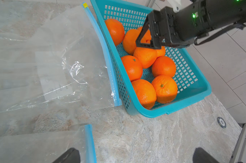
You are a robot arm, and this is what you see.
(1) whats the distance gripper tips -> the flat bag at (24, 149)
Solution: Roughly 22.3 centimeters.
